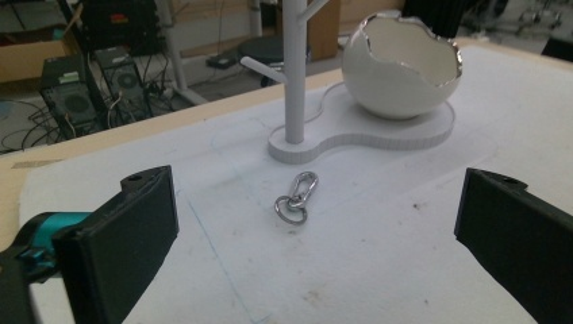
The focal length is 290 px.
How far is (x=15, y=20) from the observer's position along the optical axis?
2123 millimetres

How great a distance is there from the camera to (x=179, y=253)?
225 mm

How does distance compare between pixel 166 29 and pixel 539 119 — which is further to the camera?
pixel 166 29

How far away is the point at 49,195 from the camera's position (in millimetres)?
273

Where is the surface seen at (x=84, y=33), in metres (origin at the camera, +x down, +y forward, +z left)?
(-0.921, 2.074, 1.442)

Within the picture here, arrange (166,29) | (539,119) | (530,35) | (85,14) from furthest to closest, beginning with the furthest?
(530,35) > (85,14) > (166,29) > (539,119)

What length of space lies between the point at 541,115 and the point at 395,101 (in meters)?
0.24

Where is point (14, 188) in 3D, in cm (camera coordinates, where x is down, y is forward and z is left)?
(2.6, 28.9, 27.0)

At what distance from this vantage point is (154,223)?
7.5 centimetres

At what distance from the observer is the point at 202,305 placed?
0.19 metres

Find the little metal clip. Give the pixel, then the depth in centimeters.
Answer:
(295, 197), 27.0 centimeters

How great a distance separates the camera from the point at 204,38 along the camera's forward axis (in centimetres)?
175.3

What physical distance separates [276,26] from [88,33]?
54.46 inches

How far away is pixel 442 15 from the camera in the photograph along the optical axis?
131.4 cm

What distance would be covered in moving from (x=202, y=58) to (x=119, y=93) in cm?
101.9

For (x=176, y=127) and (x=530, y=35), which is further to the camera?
(x=530, y=35)

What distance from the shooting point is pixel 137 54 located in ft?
7.41

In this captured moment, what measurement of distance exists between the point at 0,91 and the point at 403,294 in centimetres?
228.1
